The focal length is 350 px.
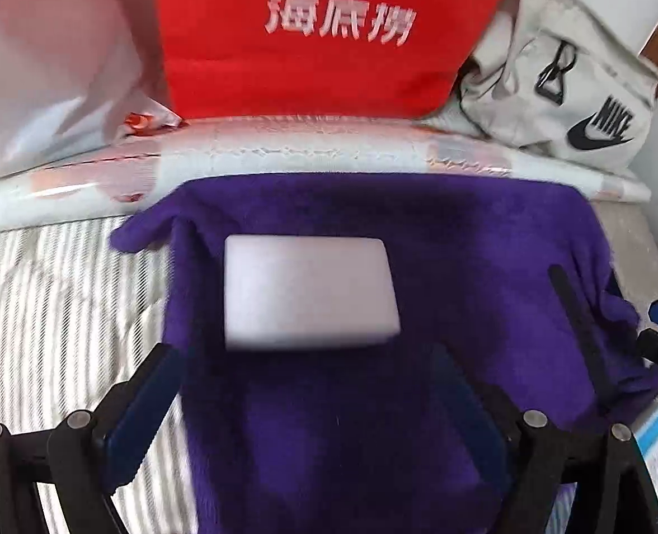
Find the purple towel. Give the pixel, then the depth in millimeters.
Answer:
(454,246), 224 millimeters

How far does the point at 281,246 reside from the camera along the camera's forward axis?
6.23 inches

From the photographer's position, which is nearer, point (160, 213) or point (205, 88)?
point (160, 213)

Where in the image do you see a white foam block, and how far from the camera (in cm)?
(308, 294), 15.3 cm

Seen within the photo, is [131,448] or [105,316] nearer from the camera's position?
[131,448]

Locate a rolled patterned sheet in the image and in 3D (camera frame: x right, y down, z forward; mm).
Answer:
(258, 151), at (-39, -63, 179)

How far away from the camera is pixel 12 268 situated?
0.483 ft

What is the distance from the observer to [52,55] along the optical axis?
0.107 metres

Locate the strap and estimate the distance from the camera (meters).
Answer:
(579, 319), 0.228 meters

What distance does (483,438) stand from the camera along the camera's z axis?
0.074 meters

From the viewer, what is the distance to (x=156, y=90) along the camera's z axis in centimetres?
20.2

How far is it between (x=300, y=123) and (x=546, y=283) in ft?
0.731

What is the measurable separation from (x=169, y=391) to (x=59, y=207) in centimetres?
14.0

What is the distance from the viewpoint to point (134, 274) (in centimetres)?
17.1

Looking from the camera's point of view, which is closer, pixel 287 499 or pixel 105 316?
pixel 287 499

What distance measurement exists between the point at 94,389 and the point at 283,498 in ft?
0.361

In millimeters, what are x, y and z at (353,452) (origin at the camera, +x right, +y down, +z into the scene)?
(13, 93, 154)

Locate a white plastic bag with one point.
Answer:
(0, 34)

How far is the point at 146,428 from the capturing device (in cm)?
7.6

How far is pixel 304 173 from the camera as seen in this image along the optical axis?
7.06 inches

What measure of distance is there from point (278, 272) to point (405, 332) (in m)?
0.084

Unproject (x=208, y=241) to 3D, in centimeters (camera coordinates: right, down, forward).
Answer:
(-5.8, -1.2, 15.7)
